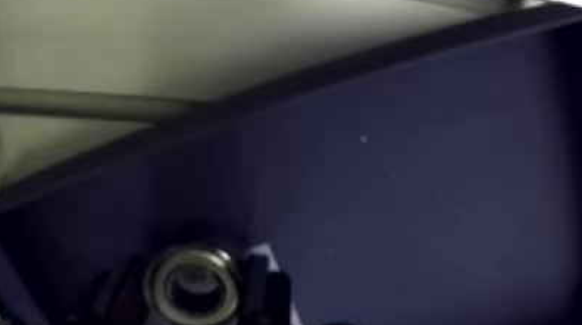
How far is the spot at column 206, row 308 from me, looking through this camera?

~17.4 centimetres

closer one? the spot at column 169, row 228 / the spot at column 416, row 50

the spot at column 416, row 50

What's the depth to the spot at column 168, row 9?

~16.5 centimetres

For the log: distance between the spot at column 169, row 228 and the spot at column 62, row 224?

~3.9 centimetres

